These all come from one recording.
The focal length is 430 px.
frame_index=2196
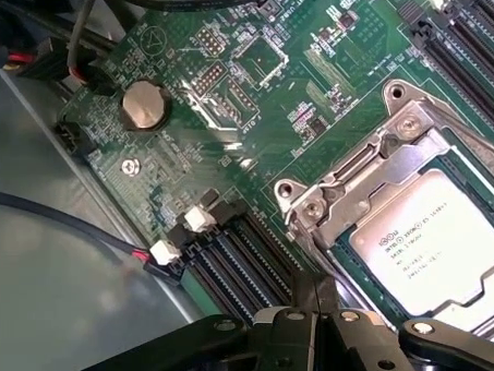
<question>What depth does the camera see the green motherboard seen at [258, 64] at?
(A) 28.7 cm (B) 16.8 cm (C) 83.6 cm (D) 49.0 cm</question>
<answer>(B)</answer>
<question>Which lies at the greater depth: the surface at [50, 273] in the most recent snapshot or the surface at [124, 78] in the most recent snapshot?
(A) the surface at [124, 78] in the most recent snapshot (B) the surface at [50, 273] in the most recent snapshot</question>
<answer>(A)</answer>
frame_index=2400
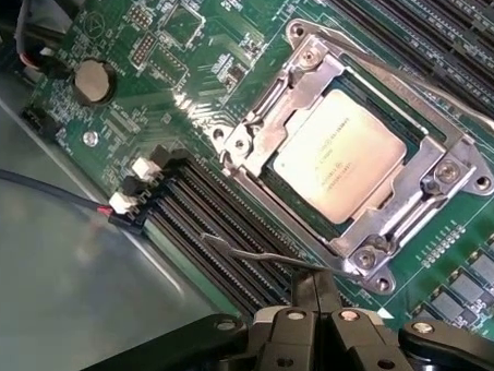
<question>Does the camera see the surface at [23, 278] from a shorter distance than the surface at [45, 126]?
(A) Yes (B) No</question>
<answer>(A)</answer>
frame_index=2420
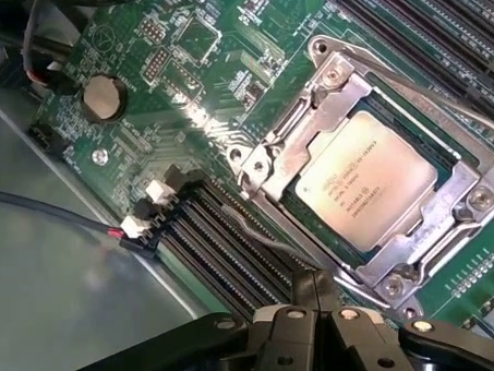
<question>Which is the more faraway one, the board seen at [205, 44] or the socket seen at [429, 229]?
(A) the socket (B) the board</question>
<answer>(B)</answer>
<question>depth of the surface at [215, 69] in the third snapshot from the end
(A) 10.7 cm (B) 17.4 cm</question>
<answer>(B)</answer>
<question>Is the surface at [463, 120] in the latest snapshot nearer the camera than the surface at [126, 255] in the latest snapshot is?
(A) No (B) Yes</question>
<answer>(B)</answer>
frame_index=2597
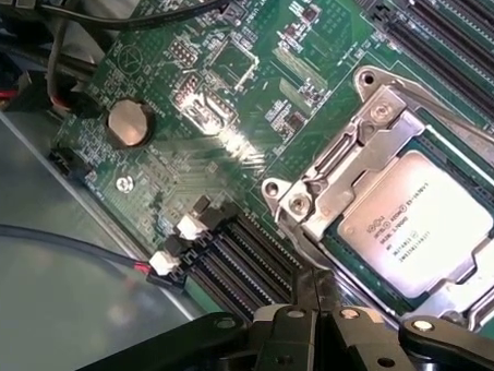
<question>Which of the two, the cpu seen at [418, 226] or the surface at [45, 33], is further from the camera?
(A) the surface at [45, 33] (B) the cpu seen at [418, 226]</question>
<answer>(A)</answer>
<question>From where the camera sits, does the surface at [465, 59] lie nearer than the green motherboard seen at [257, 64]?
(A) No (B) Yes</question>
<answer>(B)</answer>
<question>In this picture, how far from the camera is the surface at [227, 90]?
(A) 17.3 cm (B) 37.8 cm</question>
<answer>(A)</answer>
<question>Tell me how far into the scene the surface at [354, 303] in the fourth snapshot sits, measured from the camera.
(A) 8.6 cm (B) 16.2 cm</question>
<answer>(B)</answer>
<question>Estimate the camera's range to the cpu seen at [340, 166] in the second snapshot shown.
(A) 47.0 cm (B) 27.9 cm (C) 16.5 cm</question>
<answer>(C)</answer>
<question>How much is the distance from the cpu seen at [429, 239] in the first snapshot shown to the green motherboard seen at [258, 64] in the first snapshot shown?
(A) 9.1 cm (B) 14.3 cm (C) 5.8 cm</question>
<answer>(A)</answer>
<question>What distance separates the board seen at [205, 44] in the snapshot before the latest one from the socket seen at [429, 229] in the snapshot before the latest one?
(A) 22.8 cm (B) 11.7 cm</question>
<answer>(B)</answer>
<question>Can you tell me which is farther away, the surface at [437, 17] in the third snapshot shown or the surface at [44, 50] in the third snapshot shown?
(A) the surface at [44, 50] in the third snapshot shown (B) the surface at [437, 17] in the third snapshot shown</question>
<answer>(A)</answer>
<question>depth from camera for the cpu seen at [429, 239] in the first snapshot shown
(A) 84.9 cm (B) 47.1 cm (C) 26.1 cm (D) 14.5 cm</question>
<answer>(D)</answer>
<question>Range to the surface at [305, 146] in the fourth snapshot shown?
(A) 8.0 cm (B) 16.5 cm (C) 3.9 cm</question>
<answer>(B)</answer>
